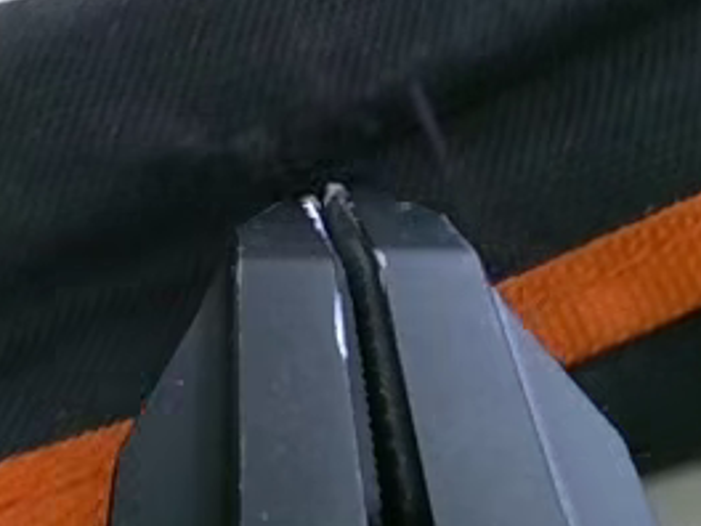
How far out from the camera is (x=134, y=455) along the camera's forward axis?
67mm

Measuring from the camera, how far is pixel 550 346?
99 millimetres

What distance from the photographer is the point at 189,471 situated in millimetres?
64

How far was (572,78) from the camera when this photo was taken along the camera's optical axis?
4.50 inches

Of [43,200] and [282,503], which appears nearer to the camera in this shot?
[282,503]

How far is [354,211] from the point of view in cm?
8.9

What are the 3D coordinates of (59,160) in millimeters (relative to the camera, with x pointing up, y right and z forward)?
(11, -31, 108)

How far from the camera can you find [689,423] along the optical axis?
9.8 cm

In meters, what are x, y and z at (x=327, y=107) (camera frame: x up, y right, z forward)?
(0.017, -0.003, 0.114)

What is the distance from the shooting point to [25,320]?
103mm

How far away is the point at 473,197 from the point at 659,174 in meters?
0.018

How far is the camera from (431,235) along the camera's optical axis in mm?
84

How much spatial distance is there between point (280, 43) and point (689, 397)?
0.055 meters

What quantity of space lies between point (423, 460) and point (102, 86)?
2.59 inches

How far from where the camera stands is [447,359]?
6.9 centimetres

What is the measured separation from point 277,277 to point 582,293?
0.122ft

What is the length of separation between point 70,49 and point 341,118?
0.031m

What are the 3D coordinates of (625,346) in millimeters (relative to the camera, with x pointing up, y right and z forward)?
(-7, 25, 100)

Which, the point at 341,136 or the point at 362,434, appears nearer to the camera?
the point at 362,434

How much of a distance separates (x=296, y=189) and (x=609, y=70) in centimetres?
3.6

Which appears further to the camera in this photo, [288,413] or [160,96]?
[160,96]
